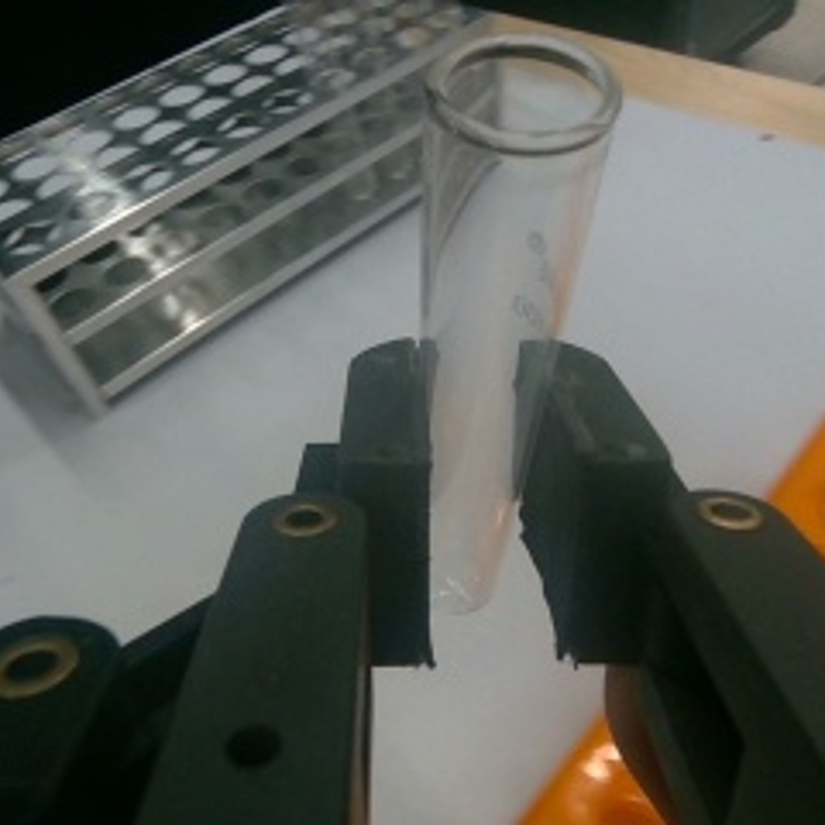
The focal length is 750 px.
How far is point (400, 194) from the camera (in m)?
0.360
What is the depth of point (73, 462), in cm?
28.8
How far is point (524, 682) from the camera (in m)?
0.210
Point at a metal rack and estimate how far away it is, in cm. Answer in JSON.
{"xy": [159, 204], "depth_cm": 27.5}
